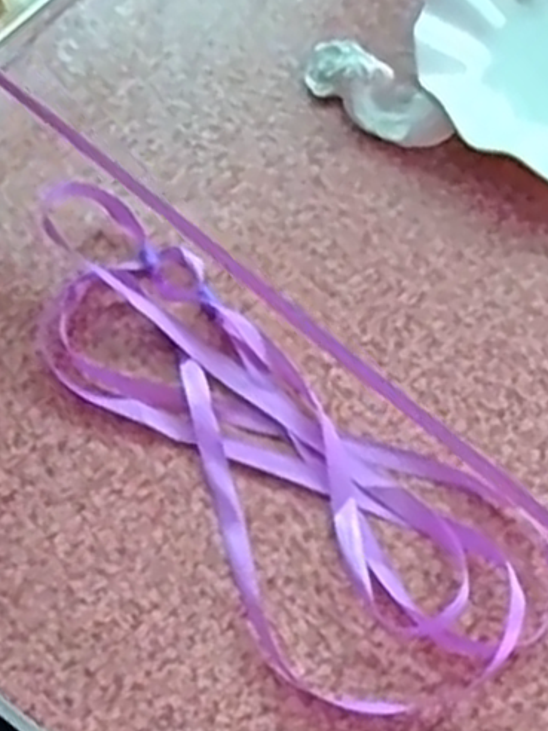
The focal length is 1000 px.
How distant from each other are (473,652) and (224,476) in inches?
4.84

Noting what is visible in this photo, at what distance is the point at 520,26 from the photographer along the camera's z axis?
526 mm

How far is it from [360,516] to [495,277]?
13.4cm

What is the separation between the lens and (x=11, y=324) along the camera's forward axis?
0.476 meters

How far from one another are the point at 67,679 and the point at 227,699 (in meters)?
0.061

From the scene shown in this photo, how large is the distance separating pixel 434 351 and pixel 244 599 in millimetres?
137

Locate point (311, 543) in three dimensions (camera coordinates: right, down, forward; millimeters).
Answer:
(15, 72, 408)

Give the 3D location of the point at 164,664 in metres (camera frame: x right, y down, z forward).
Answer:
(-0.041, 0.113, 0.389)

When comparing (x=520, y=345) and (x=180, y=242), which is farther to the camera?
(x=180, y=242)

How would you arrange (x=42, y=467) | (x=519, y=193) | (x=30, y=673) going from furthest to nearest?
1. (x=519, y=193)
2. (x=42, y=467)
3. (x=30, y=673)

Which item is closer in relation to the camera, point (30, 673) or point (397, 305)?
point (30, 673)

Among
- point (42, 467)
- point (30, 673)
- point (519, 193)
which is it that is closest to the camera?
point (30, 673)

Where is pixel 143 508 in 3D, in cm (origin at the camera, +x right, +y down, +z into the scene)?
(-5.3, 5.9, 42.1)

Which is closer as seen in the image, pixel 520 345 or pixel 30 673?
pixel 30 673

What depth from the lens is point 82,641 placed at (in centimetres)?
39.7

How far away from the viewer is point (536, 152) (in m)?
0.477

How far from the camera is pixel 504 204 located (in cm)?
48.2

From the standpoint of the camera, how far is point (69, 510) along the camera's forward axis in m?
0.426

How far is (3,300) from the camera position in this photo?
485 millimetres

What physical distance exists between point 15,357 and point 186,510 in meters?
0.113

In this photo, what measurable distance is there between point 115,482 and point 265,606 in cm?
8.4

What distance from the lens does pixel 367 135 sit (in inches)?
20.04

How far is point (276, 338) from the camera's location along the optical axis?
0.458 m
